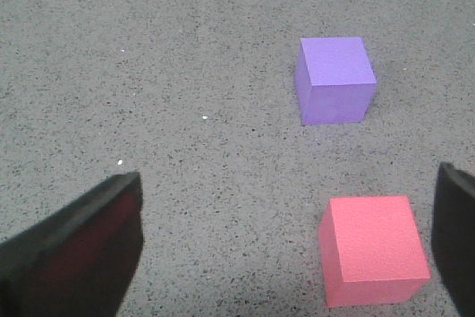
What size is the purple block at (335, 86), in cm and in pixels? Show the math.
Physical size ≈ 8.3 cm
Opposite edges: (334, 38), (336, 123)
Apparent size = √((336 - 334)² + (123 - 38)²) = 85 px
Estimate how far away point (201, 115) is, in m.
0.42
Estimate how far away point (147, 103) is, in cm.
42.7
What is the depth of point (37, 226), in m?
0.07
